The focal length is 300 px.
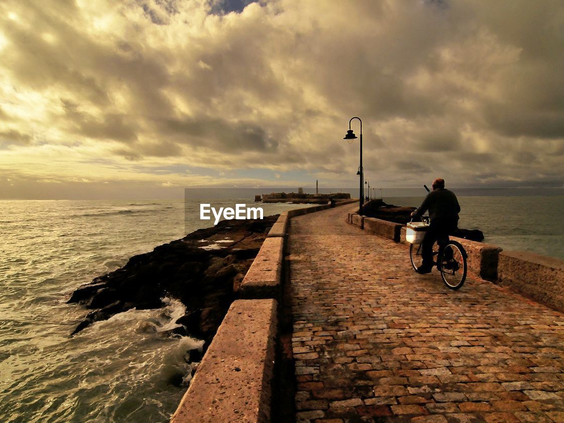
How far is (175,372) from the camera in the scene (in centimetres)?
579

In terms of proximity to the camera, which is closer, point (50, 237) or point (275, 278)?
point (275, 278)

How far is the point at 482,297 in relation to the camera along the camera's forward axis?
4815 millimetres

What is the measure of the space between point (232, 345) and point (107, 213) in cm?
8330

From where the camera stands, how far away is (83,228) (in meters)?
38.8

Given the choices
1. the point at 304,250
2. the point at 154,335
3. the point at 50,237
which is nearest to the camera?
the point at 154,335

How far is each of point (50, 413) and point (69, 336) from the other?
11.6ft

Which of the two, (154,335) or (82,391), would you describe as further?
(154,335)

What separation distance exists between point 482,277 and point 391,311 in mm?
2732

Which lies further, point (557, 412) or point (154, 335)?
point (154, 335)

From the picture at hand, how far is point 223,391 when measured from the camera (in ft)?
7.27

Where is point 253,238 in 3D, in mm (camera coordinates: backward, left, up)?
(-16372, 1561, -1526)

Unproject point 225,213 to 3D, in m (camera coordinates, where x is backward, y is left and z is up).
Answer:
(-67.37, 12.76, -0.63)

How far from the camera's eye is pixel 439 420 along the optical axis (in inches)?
89.0

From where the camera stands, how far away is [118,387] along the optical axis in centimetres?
558

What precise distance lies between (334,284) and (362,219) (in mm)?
9714

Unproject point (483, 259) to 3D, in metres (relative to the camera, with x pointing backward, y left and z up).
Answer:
(-5.72, -3.91, -0.94)

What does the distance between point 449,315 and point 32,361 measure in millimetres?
9035

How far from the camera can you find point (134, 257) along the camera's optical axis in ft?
52.6

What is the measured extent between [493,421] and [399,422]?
710 mm

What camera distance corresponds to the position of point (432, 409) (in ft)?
7.77

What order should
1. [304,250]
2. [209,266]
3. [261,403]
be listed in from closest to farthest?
[261,403] < [304,250] < [209,266]

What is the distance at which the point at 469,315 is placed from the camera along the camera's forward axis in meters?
4.12
